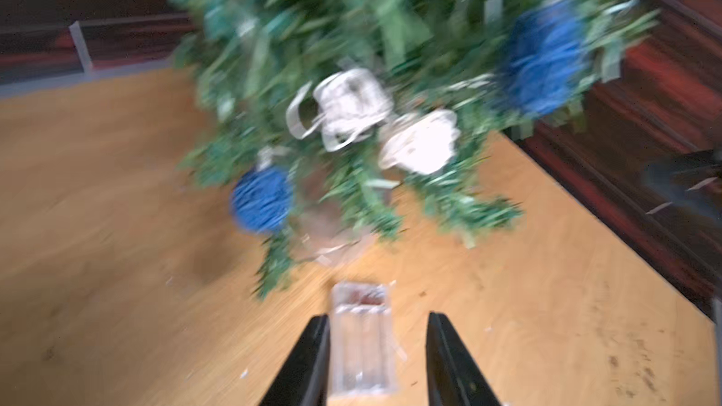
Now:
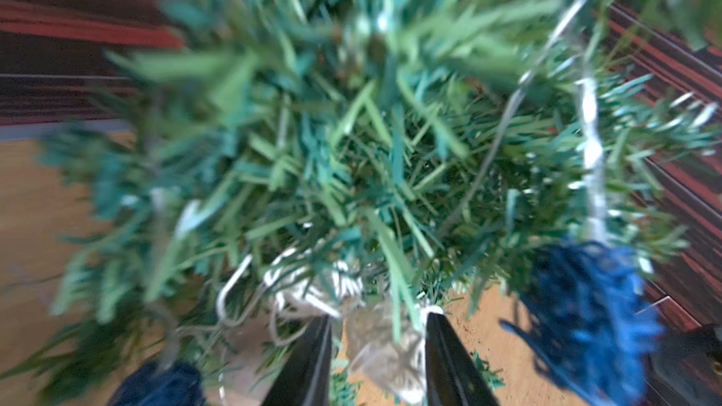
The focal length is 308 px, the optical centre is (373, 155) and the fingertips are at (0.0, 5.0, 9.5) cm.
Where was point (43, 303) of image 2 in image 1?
[173, 186]
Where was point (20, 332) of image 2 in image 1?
[163, 203]
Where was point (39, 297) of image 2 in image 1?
[170, 182]
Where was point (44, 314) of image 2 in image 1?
[176, 191]
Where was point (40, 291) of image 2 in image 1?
[169, 177]
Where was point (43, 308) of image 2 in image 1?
[174, 189]
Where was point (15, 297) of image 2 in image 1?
[155, 181]
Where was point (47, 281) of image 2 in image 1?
[173, 170]
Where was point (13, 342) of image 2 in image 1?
[160, 208]
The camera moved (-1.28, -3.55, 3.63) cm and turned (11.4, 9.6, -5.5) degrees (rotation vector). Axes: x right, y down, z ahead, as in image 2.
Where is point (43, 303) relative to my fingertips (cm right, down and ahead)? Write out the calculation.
In image 1: (173, 186)
Lens distortion: small, but non-square pixels can throw off triangulation
Depth ≈ 20.5 cm
Right of the camera ≈ -22.1 cm
Down from the camera ≈ 9.2 cm
From the fingertips = (right, down, depth) - fingertips = (-22.1, 9.2, 20.5) - (0.0, 5.0, 9.5) = (-22.1, 4.2, 11.0) cm
Between the fingers? no
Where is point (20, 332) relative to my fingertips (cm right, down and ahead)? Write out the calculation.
In image 1: (163, 203)
Lens distortion: small, but non-square pixels can throw off triangulation
Depth ≈ 19.5 cm
Right of the camera ≈ -22.5 cm
Down from the camera ≈ 10.5 cm
From the fingertips = (right, down, depth) - fingertips = (-22.5, 10.5, 19.5) - (0.0, 5.0, 9.5) = (-22.5, 5.5, 10.0) cm
Between the fingers? no
